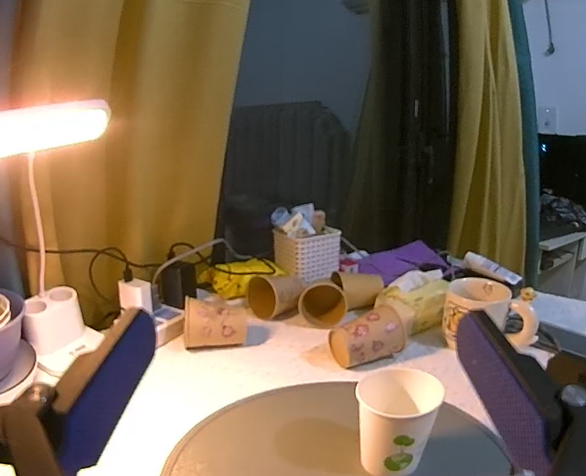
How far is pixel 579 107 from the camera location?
1.673 meters

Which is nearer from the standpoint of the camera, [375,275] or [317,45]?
[375,275]

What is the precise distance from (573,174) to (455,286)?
1.564m

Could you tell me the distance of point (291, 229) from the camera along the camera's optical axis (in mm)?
691

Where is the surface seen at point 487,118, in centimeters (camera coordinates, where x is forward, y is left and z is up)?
(113.5, -65.0, 39.1)

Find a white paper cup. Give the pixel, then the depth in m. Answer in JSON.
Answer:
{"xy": [397, 422], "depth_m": 0.256}

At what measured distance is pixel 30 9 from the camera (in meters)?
0.308

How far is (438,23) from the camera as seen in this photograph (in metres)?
1.167

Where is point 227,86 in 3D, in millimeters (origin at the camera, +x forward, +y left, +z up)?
(553, 101, 229)

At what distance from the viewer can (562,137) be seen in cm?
156.9

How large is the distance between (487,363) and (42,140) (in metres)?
0.368

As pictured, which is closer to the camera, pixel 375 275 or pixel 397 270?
pixel 375 275

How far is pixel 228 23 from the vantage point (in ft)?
1.671

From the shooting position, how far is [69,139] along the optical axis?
12.58 inches

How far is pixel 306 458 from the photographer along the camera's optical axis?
1.022 feet

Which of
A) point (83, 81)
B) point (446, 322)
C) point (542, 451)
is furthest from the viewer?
point (446, 322)

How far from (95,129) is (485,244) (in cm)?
120.8

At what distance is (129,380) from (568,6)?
8.680 ft
